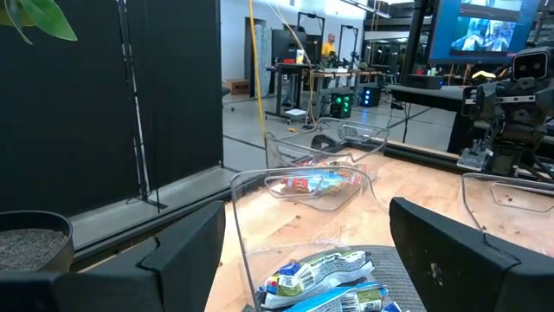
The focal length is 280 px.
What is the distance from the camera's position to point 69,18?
1.552 metres

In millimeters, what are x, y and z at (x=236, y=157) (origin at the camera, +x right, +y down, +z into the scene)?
(-438, -20, 2893)

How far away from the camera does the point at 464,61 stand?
115.0cm

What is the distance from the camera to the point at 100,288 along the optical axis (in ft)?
0.143

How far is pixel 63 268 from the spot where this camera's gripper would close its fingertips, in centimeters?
24.8

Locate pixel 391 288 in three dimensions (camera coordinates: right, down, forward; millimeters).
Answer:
(128, 146, 316)

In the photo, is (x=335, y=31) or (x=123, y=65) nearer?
(x=123, y=65)

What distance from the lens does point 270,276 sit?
323 mm

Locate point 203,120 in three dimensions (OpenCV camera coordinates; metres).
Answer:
(-0.647, -0.336, 2.403)

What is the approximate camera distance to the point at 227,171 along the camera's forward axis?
2625 mm

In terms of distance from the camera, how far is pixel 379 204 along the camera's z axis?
0.508 m

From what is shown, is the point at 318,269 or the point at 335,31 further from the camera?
the point at 335,31

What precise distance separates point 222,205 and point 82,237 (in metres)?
1.962

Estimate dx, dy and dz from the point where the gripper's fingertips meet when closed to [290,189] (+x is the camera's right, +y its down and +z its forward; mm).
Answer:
(11, 38, 423)

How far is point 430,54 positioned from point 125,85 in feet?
5.874

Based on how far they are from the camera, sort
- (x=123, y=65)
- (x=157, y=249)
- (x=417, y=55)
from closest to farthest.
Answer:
1. (x=157, y=249)
2. (x=417, y=55)
3. (x=123, y=65)

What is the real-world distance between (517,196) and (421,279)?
647 mm

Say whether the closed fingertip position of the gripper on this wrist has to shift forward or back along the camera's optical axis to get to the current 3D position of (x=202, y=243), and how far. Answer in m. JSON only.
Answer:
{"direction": "back", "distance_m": 0.027}

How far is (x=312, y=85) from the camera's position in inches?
159.56

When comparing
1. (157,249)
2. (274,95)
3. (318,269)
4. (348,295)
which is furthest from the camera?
(274,95)

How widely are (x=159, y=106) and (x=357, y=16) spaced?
173.95 inches

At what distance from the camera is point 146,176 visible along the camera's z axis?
208.8 centimetres

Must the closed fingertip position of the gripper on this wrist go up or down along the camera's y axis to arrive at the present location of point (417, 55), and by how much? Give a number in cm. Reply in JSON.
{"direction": "up", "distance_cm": 44.4}

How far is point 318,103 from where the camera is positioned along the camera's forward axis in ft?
13.869

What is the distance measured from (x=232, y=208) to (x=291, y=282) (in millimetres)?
215

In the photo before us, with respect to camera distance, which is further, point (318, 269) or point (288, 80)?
point (288, 80)

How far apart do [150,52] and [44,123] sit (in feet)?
2.543
